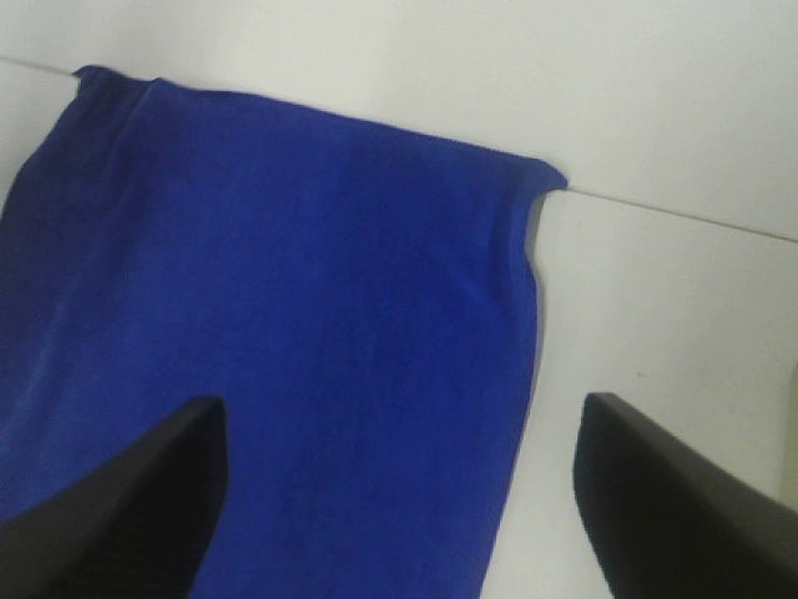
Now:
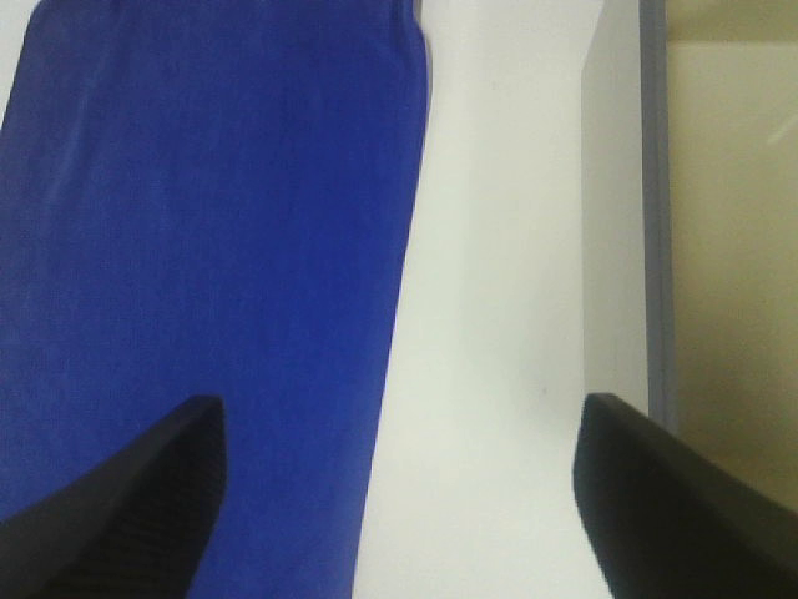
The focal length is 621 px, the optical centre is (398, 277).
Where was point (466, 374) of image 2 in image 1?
out of view
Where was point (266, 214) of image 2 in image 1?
[275, 512]
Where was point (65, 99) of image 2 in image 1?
[40, 299]
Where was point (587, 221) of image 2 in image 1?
out of view
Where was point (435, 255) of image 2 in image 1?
out of view
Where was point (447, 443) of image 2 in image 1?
out of view
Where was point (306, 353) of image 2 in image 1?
out of view
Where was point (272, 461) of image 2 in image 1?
out of view
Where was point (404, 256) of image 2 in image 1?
out of view
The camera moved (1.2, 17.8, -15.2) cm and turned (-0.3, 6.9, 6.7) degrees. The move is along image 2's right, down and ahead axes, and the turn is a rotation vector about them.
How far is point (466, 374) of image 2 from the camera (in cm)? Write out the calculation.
Same point in image 1: out of view, so can't triangulate
Depth ≈ 44.4 cm
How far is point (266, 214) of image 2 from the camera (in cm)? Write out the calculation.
Same point in image 1: (275, 512)
Lens distortion: small
With the camera's turn undone = (275, 512) rotated by (0.3, -6.9, -6.7) degrees = (225, 533)
Shift in y = 533 - 214 = 319 px
Pixels from centre = 533 - 277 = 256 px
Depth = (focal length * move down - pixels from centre * move ahead) / shift = (621 * 17.8 - 256 * (-15.2)) / 319 = (11053.8 - (-3891.2)) / 319 = 14945 / 319 = 46.8 cm
